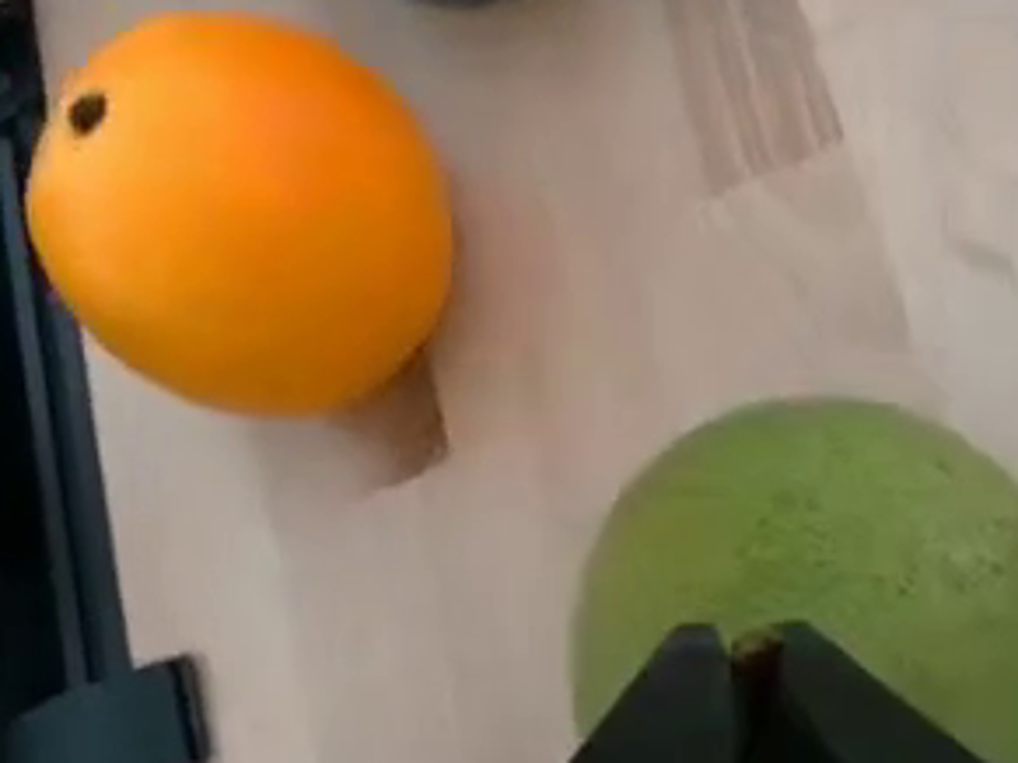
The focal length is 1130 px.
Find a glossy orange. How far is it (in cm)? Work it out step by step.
Position in the image: (239, 211)
Opposite edges: (56, 100), (437, 329)
Apparent span = sqrt((437 - 56)^2 + (329 - 100)^2) = 445 px
Actual span ≈ 7.5 cm
Distance from the camera = focal length * actual span / apparent span = 1130 * 7.5 / 445 = 19.0 cm
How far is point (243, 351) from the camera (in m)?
0.197
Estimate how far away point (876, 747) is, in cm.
7.7
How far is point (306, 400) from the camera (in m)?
0.214
